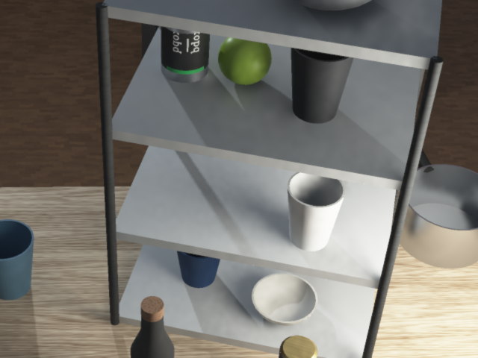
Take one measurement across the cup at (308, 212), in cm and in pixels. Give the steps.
Real span ≈ 6.6 cm
Endpoints: (288, 209), (335, 217)
Span in the image = √((335 - 288)² + (217 - 209)²) = 48 px
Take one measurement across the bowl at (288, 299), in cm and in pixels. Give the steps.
Real span ≈ 10.4 cm
Endpoints: (252, 299), (317, 299)
Span in the image = 317 - 252 = 65 px
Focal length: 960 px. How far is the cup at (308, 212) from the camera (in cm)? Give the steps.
Depth = focal length × real span / span in the image = 960 × 6.6 / 48 = 132.0 cm
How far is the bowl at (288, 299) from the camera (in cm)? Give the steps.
Depth = focal length × real span / span in the image = 960 × 10.4 / 65 = 153.6 cm
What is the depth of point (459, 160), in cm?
302.5
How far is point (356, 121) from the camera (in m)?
1.30
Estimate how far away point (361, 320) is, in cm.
152.9
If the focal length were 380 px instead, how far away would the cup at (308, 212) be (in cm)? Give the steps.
Depth = focal length × real span / span in the image = 380 × 6.6 / 48 = 52.2 cm
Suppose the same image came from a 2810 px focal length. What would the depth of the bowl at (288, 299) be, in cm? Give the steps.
Depth = focal length × real span / span in the image = 2810 × 10.4 / 65 = 449.6 cm
